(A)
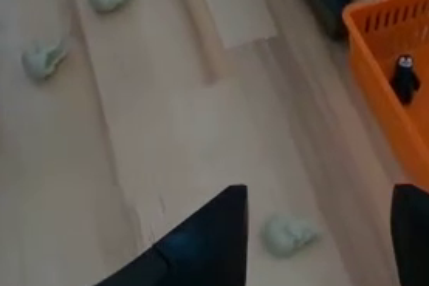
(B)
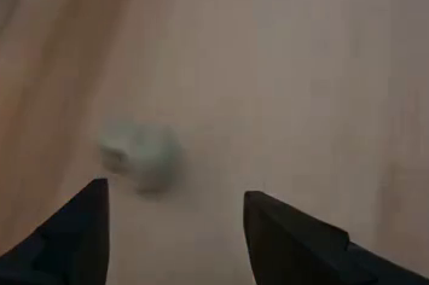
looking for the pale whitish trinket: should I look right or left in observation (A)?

right

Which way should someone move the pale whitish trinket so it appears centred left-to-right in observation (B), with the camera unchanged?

right

